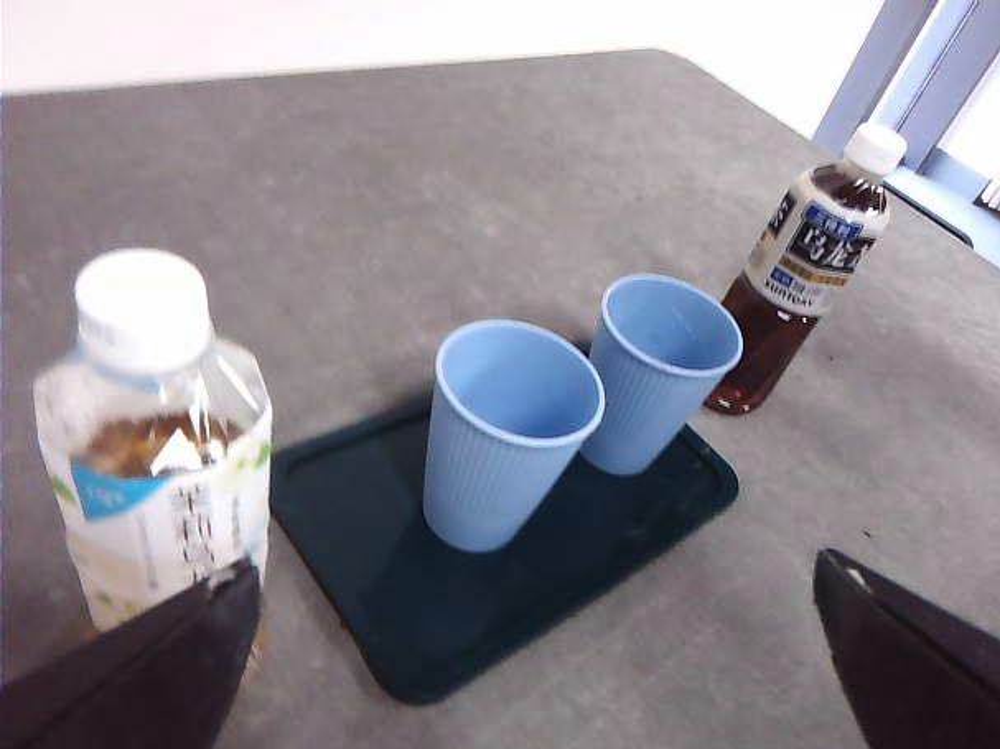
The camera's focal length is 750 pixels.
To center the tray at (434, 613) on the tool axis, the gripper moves 5.5 cm to the left and 16.5 cm down.
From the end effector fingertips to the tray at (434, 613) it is 27.4 cm.
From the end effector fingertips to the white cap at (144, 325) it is 12.6 cm.
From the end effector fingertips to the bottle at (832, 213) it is 39.0 cm.
